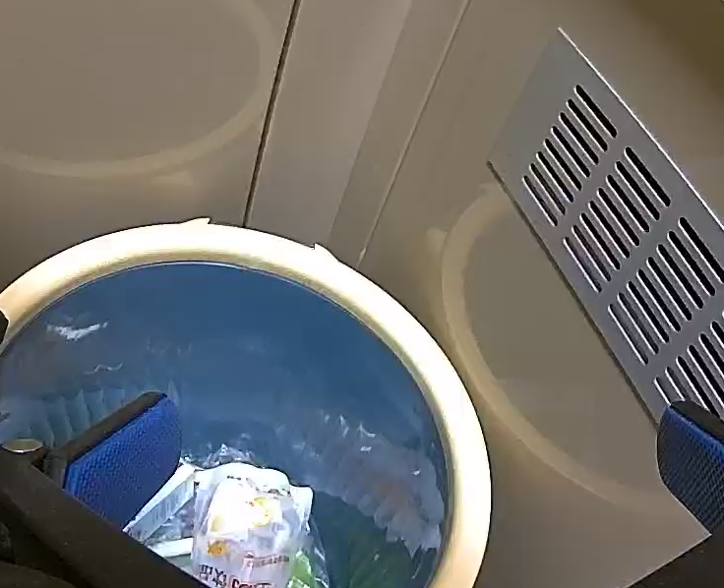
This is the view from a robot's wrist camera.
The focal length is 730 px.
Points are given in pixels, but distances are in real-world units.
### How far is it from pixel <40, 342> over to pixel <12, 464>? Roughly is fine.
Roughly 326 millimetres in a straight line.

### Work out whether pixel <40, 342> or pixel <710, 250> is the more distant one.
Pixel <40, 342> sits farther back.

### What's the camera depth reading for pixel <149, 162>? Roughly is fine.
Roughly 395 millimetres from the viewpoint.

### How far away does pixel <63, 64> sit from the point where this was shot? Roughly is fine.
It's about 317 millimetres away.

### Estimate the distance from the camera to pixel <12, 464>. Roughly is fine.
I'd say 87 millimetres.

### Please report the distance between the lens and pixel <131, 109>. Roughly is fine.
About 358 millimetres.

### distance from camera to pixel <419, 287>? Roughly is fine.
It's about 426 millimetres away.

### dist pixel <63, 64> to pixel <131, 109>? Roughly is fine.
Looks like 49 millimetres.

